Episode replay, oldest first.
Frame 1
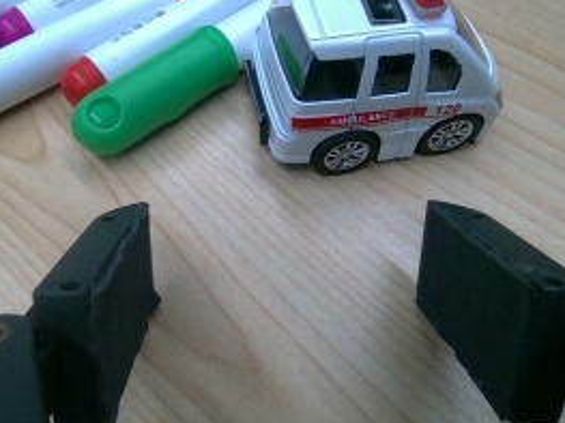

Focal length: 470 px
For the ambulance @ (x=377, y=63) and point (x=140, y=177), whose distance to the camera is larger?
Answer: Point (x=140, y=177), by depth.
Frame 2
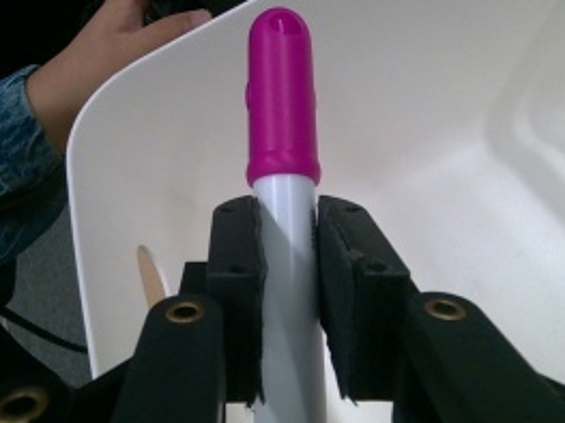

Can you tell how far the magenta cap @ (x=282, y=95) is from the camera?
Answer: Somewhere near 0.106 m.
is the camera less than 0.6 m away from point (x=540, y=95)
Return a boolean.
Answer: true
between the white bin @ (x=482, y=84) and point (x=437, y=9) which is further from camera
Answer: The white bin @ (x=482, y=84), I'd say.
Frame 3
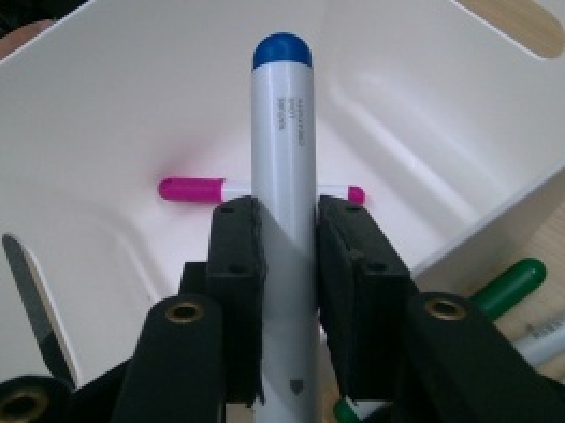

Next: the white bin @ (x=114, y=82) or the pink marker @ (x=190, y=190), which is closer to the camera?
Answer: Pretty sure it's the white bin.
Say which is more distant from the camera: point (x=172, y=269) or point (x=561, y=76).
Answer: The farther one is point (x=172, y=269).
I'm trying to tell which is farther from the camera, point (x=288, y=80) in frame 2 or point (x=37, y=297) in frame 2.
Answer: Point (x=37, y=297) in frame 2 is farther.
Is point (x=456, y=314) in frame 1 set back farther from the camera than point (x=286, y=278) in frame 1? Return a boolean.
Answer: false
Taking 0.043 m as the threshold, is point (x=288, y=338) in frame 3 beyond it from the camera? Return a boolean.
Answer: true
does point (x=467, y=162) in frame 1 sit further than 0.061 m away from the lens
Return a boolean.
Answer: true
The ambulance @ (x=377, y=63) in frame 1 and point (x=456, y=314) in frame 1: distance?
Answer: Somewhere around 0.053 m.
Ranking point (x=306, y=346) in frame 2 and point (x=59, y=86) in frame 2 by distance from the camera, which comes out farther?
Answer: I'd go with point (x=59, y=86) in frame 2.
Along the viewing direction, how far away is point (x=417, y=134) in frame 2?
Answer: 0.271 m, roughly.
